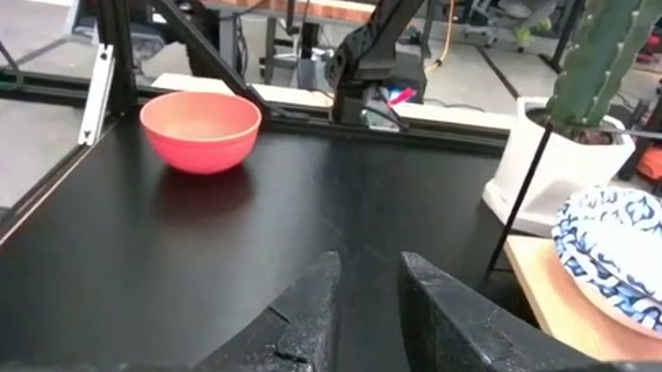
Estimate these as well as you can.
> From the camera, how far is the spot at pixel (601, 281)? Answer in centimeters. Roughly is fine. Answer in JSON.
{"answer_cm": 35}
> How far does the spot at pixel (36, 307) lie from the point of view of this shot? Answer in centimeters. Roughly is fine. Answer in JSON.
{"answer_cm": 38}
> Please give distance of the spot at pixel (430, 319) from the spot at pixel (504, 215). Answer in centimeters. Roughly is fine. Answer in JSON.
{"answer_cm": 52}
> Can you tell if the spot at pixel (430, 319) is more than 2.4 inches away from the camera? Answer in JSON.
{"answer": true}
